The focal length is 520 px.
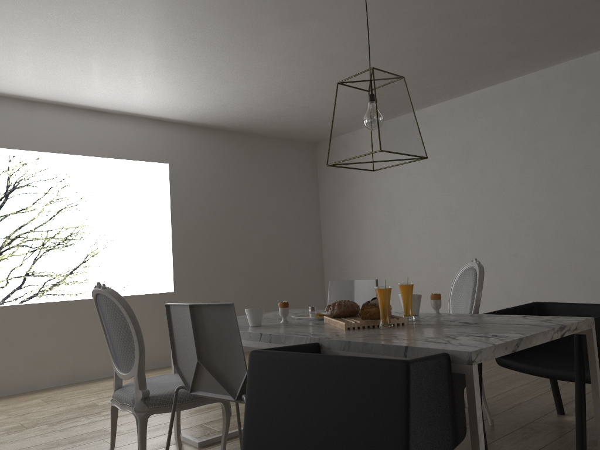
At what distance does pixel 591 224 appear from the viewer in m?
4.06

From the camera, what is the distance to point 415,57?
12.9ft

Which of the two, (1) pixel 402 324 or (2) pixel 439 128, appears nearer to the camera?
(1) pixel 402 324

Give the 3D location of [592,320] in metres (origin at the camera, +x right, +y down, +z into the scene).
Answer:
(1.11, 0.36, 1.98)

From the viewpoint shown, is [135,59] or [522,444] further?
[135,59]

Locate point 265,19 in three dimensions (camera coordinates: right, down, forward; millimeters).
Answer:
(-214, -1264, 3190)

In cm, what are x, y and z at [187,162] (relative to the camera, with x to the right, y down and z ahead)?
(-114, -63, 527)

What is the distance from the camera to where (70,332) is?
14.3 feet

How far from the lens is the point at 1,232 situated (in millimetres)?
4477

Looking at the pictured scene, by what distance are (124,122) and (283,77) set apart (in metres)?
1.68

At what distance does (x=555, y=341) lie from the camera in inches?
101

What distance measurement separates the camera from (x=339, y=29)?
11.1 feet

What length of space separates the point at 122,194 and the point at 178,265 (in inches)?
36.4

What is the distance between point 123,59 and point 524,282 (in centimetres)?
366

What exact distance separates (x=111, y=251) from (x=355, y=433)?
13.9 feet

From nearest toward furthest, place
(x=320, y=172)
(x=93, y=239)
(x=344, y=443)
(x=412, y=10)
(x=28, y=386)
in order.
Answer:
(x=344, y=443), (x=412, y=10), (x=28, y=386), (x=93, y=239), (x=320, y=172)

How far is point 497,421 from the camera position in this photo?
2.65 m

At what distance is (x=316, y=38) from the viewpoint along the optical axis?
3502 mm

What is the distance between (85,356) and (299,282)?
2496mm

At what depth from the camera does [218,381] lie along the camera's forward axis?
1.76m

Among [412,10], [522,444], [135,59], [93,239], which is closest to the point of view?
[522,444]

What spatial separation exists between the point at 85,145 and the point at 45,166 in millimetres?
482
